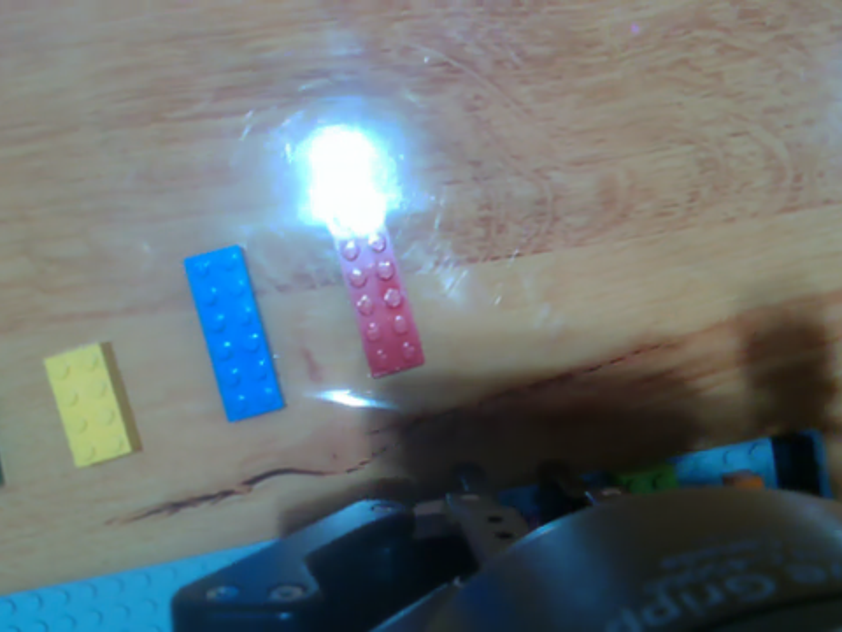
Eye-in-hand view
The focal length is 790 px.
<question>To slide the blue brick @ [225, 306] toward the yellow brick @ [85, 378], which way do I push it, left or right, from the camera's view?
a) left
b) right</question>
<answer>a)</answer>
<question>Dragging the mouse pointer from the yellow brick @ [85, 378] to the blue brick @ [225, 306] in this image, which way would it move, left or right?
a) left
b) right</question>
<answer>b)</answer>
